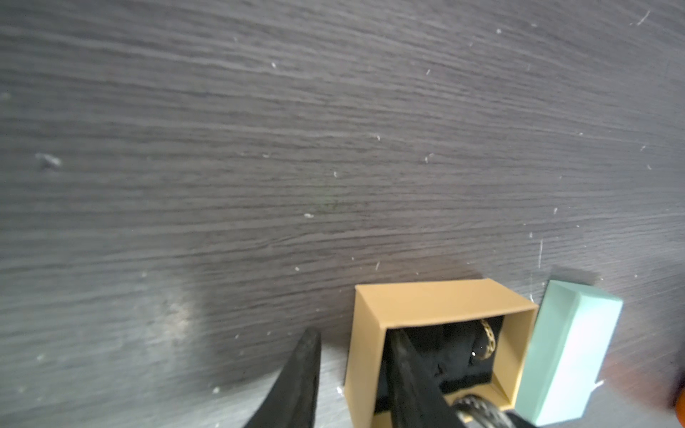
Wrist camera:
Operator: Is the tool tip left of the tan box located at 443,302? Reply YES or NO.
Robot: YES
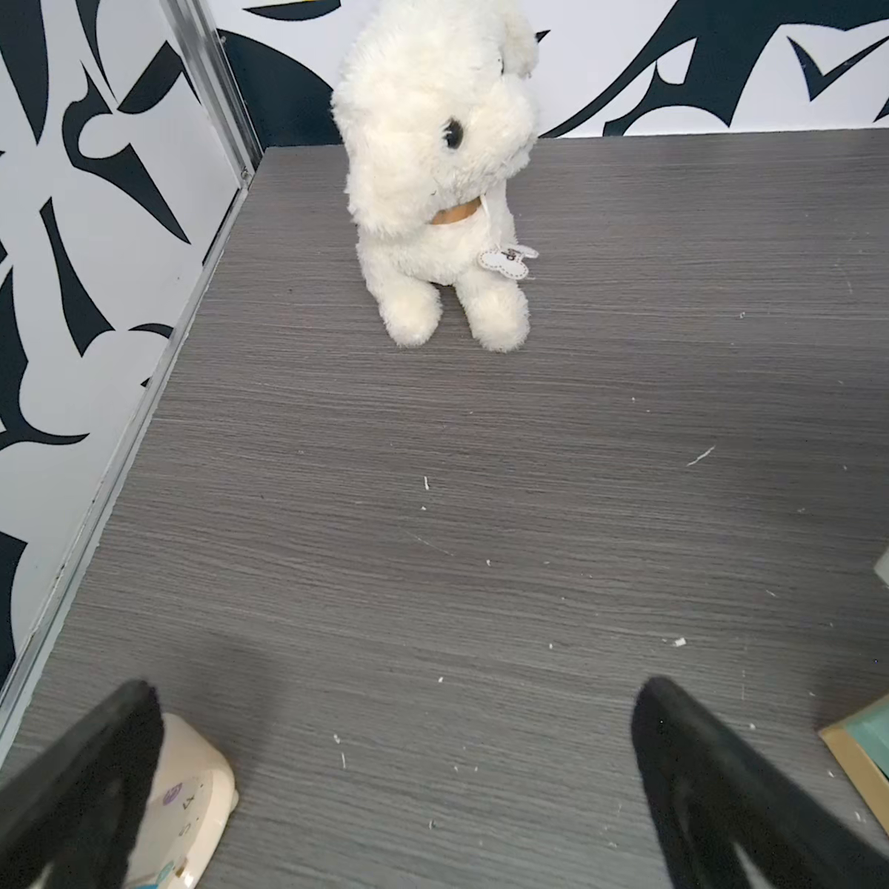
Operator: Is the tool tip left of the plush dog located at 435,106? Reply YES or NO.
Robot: YES
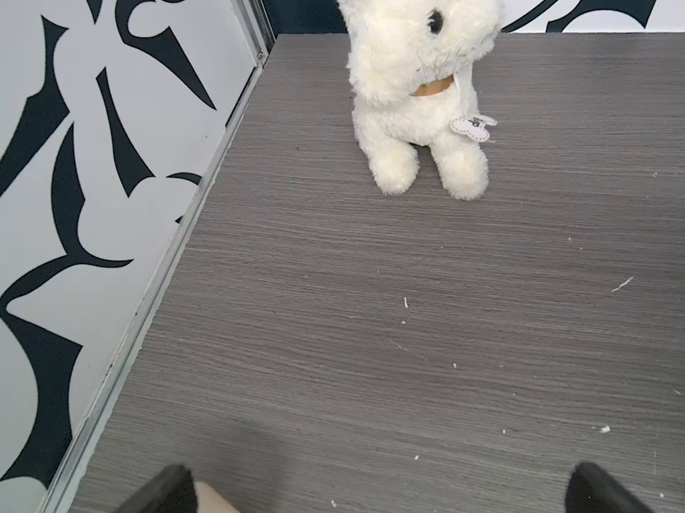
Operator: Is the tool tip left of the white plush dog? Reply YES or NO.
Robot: YES
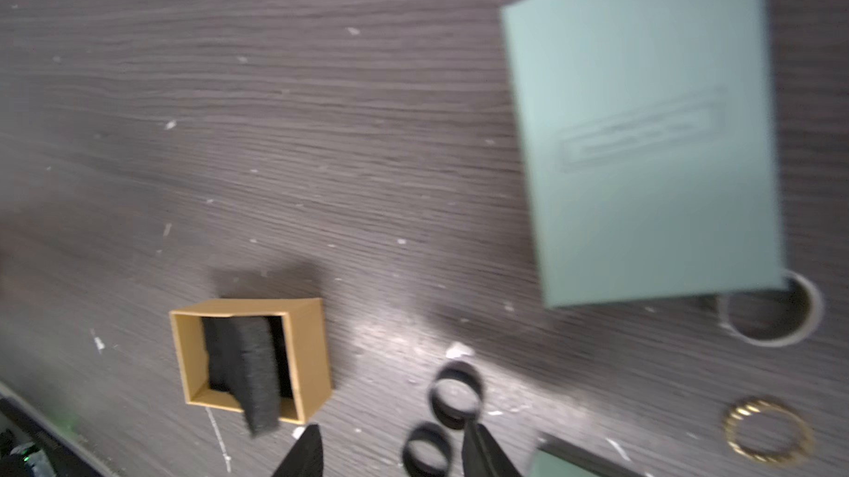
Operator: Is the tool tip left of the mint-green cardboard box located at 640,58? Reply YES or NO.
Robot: YES
